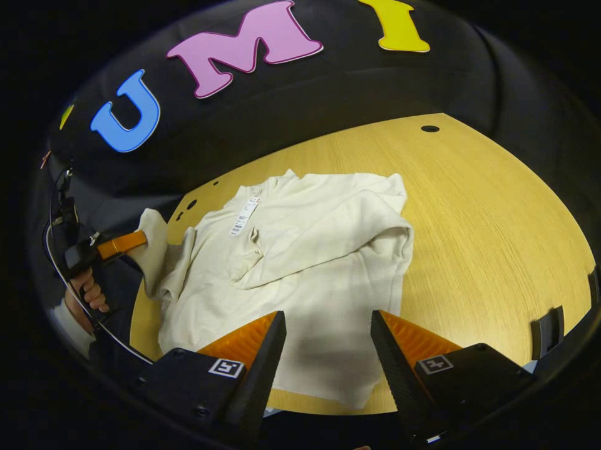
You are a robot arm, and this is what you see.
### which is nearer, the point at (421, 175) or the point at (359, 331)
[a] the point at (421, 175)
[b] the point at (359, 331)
[b]

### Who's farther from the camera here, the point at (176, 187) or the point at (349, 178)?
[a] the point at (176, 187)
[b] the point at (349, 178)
[a]

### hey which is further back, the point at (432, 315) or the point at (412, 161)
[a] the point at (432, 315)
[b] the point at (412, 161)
[b]

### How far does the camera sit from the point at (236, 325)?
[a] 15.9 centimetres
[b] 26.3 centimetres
[b]

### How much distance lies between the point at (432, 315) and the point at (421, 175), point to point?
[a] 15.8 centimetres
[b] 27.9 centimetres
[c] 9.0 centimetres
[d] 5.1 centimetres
[b]

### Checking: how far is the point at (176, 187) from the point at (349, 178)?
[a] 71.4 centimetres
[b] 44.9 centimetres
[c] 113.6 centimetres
[a]

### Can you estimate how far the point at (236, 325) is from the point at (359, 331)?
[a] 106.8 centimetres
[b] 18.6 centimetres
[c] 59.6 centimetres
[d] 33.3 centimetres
[b]

